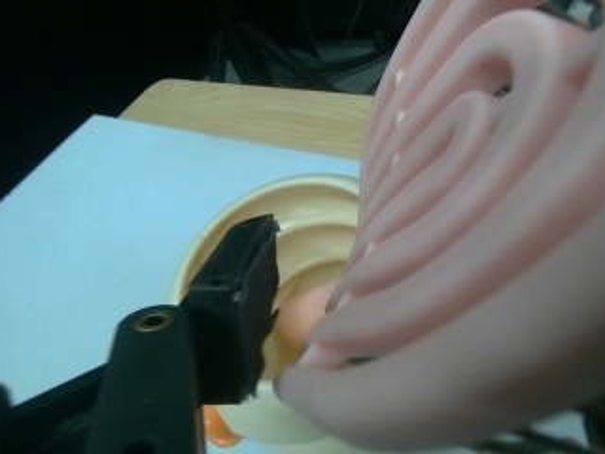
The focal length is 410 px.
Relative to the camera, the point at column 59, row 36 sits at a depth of 94.2 cm.
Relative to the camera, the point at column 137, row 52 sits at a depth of 109.5 cm.
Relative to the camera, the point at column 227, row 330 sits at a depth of 8.0 cm.
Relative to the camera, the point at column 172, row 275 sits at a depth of 29.6 cm.
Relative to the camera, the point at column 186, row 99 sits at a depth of 48.7 cm.
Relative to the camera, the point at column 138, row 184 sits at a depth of 37.9 cm.
